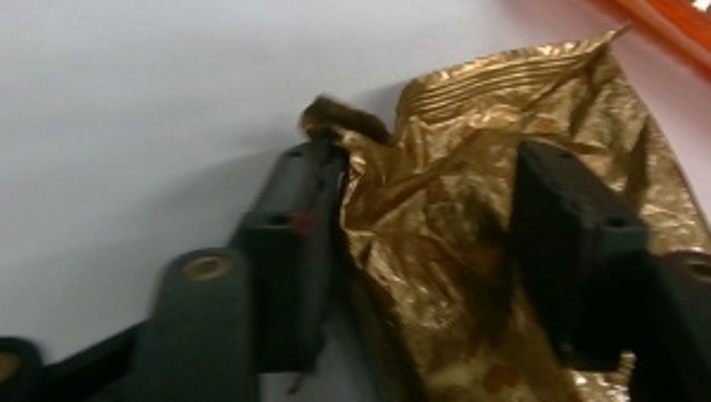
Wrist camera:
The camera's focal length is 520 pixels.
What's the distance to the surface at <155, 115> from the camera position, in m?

0.113 metres.

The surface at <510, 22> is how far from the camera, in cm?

14.4 centimetres.

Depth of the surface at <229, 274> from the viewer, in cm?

6.8 centimetres.

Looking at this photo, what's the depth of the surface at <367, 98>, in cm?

12.6 centimetres.

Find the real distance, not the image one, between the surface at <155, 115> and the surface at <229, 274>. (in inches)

2.3 inches.

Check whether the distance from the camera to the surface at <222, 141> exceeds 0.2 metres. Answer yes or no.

No.

